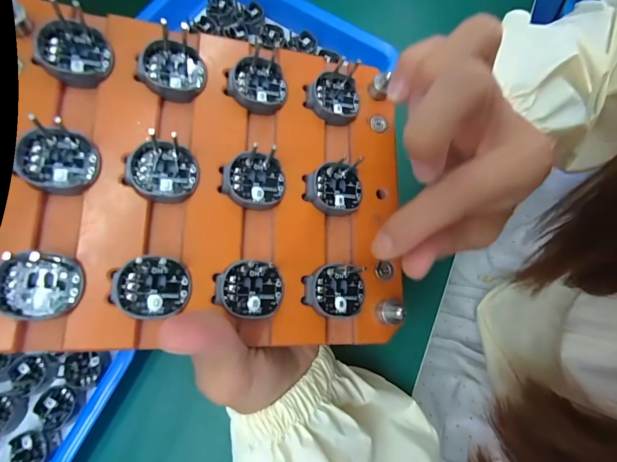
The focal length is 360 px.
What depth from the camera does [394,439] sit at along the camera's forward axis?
0.223m

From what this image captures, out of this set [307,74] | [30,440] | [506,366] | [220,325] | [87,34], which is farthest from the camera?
[506,366]

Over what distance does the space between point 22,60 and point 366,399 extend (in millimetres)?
240

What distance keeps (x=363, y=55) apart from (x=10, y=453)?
39.4cm

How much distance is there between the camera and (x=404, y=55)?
149mm

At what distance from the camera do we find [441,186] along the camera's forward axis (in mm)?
140

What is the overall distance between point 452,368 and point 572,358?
0.182 m

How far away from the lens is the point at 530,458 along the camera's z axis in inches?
7.85

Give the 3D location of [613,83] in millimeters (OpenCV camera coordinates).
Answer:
(230, -112, 271)

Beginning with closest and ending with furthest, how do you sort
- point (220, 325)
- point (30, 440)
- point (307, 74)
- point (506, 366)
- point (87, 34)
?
point (220, 325)
point (87, 34)
point (307, 74)
point (30, 440)
point (506, 366)

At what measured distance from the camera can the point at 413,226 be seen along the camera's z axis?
145 mm

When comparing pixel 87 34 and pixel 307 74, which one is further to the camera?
pixel 307 74

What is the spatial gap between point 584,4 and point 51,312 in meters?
0.429

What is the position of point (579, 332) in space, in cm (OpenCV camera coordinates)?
(18.5, 6.9, 24.5)

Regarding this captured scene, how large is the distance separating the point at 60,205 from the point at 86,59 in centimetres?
6.6

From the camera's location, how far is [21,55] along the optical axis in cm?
15.2

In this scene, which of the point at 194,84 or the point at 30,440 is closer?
the point at 194,84

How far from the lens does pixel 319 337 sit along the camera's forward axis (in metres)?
0.165

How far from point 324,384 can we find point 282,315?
0.199 ft

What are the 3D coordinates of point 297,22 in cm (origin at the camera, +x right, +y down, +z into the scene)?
(-1.1, -19.3, 33.2)

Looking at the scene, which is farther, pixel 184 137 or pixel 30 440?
pixel 30 440

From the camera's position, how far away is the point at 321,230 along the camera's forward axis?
0.177 metres

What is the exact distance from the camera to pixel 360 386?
0.699 ft
